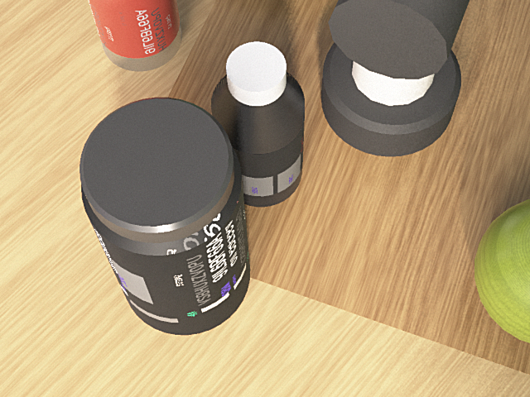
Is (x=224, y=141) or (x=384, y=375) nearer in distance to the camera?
(x=224, y=141)

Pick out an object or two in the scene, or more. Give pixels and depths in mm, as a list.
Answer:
- jar (169,212): 380 mm

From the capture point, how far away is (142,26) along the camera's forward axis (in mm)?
541

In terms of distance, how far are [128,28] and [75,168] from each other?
9.1cm

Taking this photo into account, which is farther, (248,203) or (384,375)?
(248,203)

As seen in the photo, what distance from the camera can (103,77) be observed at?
0.580 meters

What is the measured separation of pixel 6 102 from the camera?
573 millimetres

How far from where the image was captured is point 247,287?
0.503 metres

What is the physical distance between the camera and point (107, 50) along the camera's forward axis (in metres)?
0.576

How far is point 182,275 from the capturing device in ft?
1.370

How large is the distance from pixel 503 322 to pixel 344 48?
166mm

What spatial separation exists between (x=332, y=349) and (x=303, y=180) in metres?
0.106

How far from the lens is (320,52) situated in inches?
23.05

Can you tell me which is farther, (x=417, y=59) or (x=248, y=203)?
(x=248, y=203)

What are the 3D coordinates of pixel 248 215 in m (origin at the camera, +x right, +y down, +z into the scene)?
(-0.010, 0.010, 0.535)

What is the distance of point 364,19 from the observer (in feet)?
1.470

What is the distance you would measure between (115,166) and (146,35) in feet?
0.596

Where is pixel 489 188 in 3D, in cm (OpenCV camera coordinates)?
(13.4, -0.6, 54.0)
